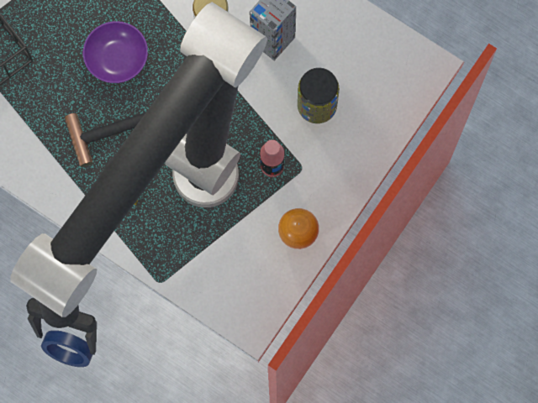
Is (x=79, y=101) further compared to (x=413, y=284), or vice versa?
(x=413, y=284)

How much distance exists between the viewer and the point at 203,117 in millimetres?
2819

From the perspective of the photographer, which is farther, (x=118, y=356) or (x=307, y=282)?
(x=118, y=356)

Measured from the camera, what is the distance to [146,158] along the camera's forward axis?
2627 millimetres

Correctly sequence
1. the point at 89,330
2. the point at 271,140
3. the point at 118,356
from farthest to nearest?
the point at 118,356 > the point at 271,140 > the point at 89,330

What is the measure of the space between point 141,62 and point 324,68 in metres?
0.396

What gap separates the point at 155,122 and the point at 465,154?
1.520 m

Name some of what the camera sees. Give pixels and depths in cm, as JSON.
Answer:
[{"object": "box", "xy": [274, 24], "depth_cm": 307.2}, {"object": "bottle", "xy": [271, 159], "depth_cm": 307.7}]

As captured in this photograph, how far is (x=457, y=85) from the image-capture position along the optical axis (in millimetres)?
4016

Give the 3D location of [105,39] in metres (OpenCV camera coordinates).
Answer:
(-0.344, -0.340, 3.252)

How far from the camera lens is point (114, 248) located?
316.0 cm

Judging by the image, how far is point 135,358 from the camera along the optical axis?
3.856 metres

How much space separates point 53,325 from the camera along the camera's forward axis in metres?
2.788

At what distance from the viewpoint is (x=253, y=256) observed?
10.348 ft

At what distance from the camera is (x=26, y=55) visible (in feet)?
10.657

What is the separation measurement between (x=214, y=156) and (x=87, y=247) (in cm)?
41.5

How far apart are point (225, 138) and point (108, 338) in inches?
43.31

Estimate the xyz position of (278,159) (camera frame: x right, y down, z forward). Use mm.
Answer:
(19, -85, 3085)
